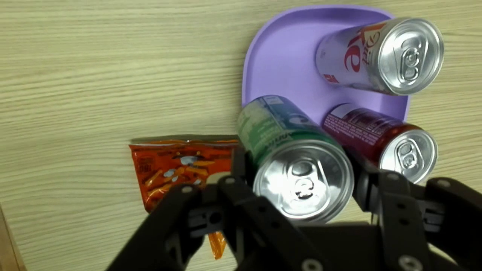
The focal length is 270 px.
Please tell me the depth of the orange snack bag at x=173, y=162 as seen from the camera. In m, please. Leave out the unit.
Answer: 0.273
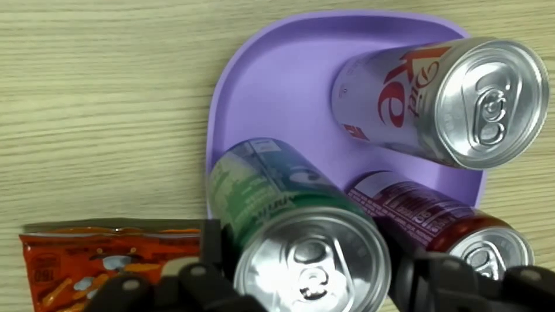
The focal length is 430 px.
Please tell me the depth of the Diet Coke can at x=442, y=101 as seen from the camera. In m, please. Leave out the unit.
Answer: 0.178
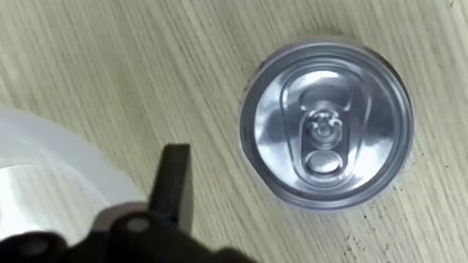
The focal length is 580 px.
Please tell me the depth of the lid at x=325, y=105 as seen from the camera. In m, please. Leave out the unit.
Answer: 0.182
